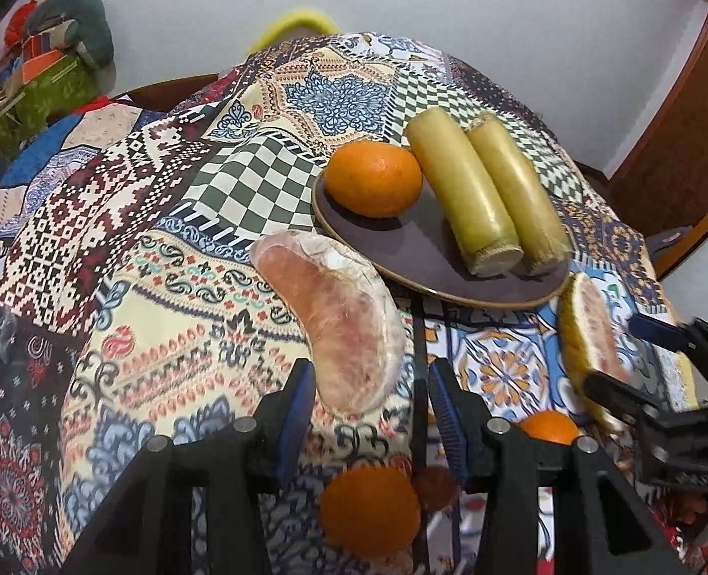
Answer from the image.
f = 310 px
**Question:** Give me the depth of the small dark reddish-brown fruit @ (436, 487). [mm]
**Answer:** 99 millimetres

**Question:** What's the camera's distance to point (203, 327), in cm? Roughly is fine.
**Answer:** 13 centimetres

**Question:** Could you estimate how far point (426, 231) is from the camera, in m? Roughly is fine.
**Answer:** 0.20 metres

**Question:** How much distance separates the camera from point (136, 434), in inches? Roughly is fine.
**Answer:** 4 inches

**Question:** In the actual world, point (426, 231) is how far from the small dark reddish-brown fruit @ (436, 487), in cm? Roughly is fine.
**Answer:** 16 centimetres

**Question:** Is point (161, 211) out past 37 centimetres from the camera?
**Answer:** No

